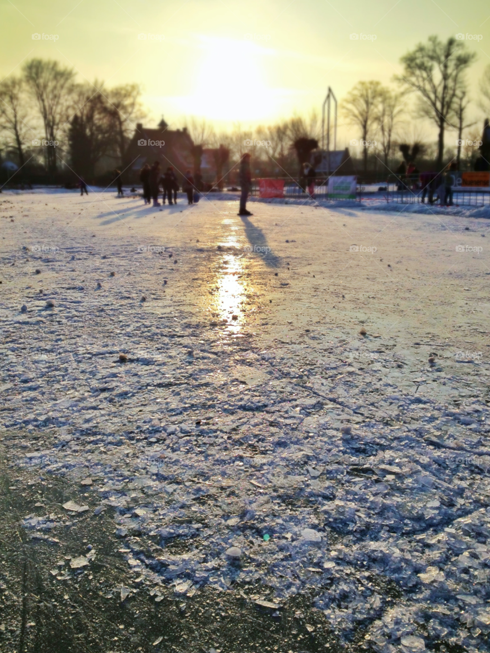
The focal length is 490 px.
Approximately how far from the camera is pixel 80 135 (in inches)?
2542

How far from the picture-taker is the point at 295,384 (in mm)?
3403

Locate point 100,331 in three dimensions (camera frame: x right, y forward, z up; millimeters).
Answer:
(-1338, 4552, -41)

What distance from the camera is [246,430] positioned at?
281cm

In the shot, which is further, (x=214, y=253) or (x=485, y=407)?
(x=214, y=253)

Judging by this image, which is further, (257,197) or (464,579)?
(257,197)

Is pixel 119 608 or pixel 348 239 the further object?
pixel 348 239

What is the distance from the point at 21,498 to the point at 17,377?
1.49 meters

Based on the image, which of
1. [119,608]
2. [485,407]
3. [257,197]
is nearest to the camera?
[119,608]

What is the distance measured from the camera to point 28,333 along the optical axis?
449 cm

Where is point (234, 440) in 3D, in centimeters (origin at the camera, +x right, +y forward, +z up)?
(-6, 271, -63)

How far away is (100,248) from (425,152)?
59.4 m

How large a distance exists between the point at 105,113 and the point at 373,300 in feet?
238

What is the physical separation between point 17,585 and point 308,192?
97.8 ft

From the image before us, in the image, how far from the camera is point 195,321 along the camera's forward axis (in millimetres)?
4853

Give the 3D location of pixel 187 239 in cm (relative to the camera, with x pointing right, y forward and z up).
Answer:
(-131, 1128, 199)

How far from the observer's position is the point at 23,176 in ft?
195

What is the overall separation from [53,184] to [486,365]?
65.8 meters

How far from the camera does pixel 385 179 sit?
138 ft

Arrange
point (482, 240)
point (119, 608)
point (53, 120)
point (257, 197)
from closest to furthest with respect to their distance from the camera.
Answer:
point (119, 608), point (482, 240), point (257, 197), point (53, 120)

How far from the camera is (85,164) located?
65.8 metres

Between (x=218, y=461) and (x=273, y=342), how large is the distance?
1848 millimetres

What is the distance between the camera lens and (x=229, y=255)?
910 centimetres
